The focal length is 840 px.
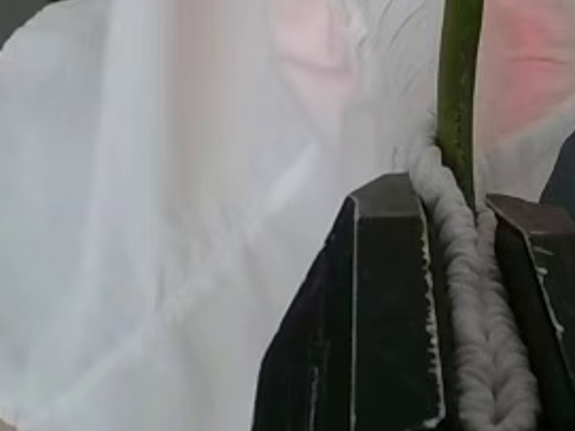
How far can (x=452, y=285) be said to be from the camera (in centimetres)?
7.5

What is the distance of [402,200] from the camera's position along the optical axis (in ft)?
0.263

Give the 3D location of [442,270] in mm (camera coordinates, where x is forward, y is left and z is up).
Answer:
(76, -14, -5)

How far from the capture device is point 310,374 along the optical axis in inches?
2.54

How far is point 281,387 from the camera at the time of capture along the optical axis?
65 millimetres

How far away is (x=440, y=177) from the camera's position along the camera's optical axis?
0.089 meters

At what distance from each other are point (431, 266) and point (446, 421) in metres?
0.017

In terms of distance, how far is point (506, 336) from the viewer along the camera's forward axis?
0.226 feet

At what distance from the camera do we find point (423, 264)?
0.071 metres

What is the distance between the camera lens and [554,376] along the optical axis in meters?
0.063

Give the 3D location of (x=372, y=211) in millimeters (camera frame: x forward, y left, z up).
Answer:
(78, -8, 0)

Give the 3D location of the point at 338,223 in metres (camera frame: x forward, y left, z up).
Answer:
(0.078, -0.005, -0.001)

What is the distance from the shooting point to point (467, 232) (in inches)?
3.17
